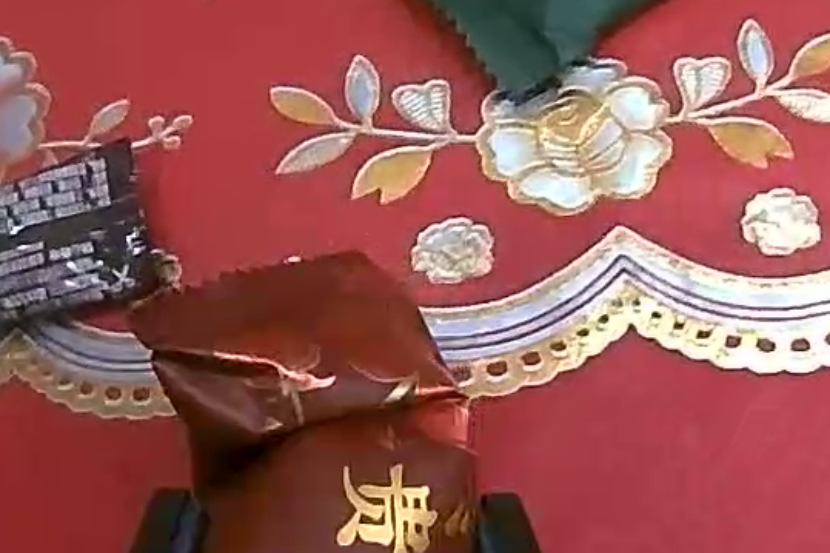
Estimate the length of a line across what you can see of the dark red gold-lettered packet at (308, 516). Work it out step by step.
Physical size: about 3.2 cm
Opposite edges: (207, 526), (475, 500)
Size in the image = sqrt((475 - 207)^2 + (526 - 500)^2) = 269 px
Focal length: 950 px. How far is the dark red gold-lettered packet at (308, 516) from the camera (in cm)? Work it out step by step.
Depth = focal length * physical size / size in the image = 950 * 3.2 / 269 = 11.3 cm
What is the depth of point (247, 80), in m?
0.165
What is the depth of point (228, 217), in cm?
15.7
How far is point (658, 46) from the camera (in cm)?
14.8
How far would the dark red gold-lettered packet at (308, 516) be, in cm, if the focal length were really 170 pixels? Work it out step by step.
Depth = focal length * physical size / size in the image = 170 * 3.2 / 269 = 2.0 cm
